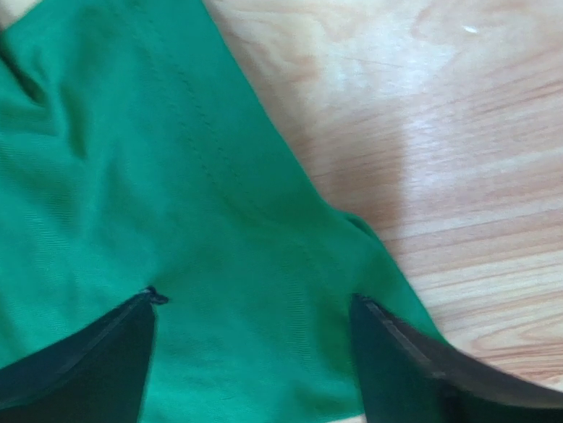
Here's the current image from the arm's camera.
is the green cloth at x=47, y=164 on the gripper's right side no
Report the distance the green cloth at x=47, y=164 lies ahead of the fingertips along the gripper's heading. 1.3 in
